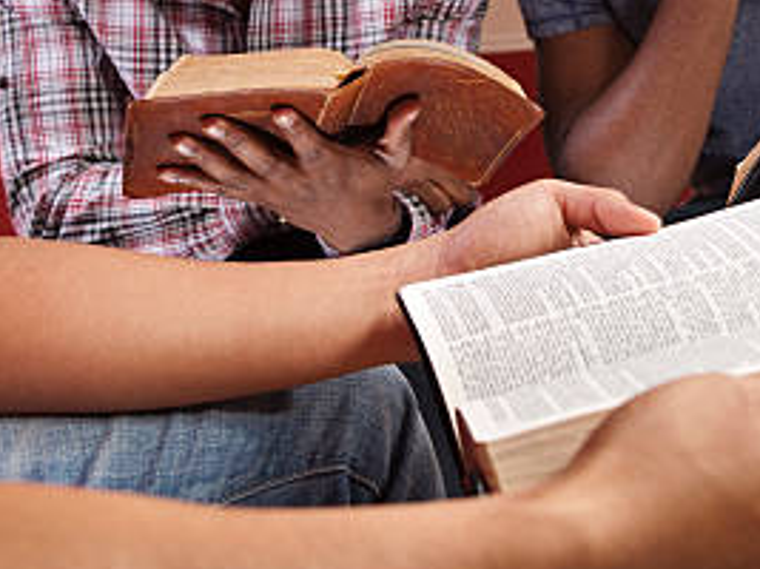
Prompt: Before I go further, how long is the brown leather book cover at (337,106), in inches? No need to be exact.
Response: Judging from the image, the brown leather book cover at (337,106) is about 11 inches long.

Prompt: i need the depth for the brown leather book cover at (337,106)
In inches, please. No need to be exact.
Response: The distance between the camera and the brown leather book cover at (337,106) comes out to 54 inches.

